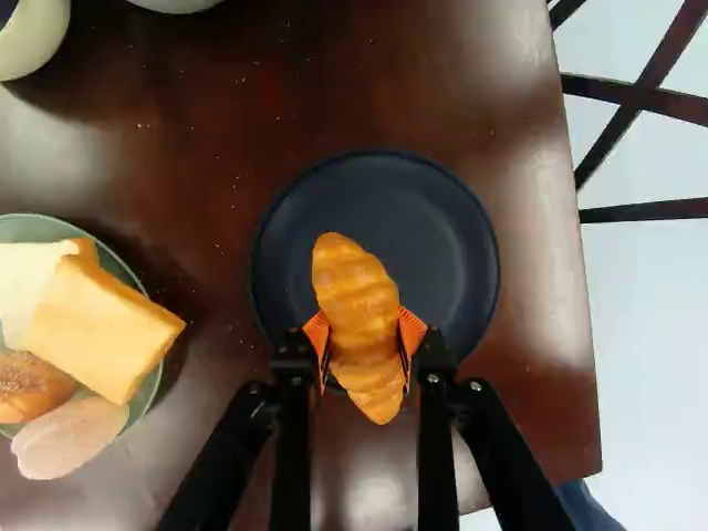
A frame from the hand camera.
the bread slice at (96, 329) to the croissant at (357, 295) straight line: 25.7 cm
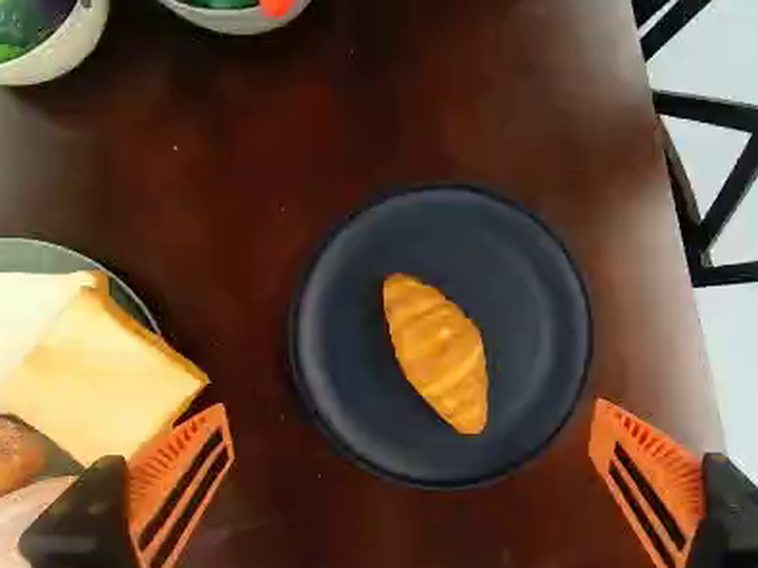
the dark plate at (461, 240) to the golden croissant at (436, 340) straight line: 9.9 cm
